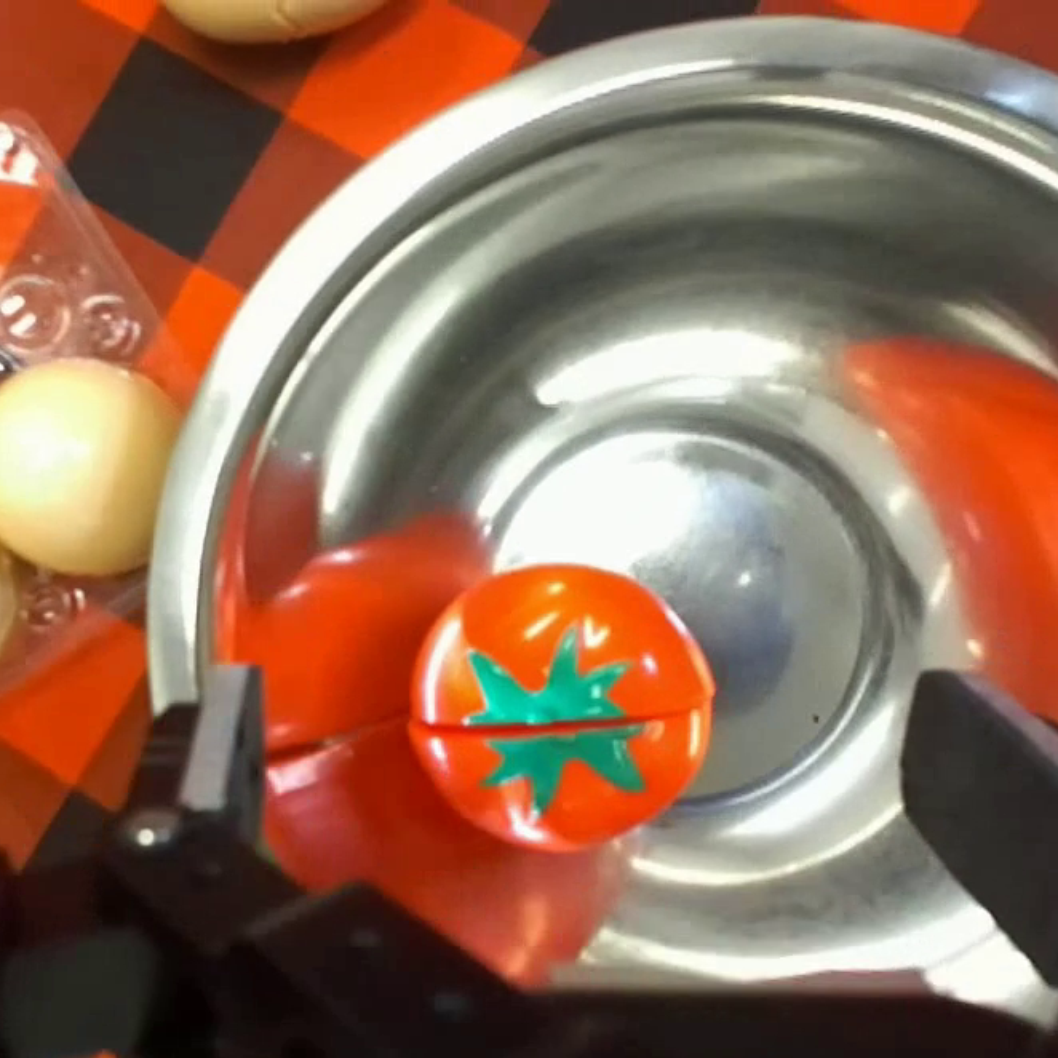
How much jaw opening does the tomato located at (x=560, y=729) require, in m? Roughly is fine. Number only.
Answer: 0.05
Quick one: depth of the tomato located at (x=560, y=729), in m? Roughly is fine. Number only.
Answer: 0.20
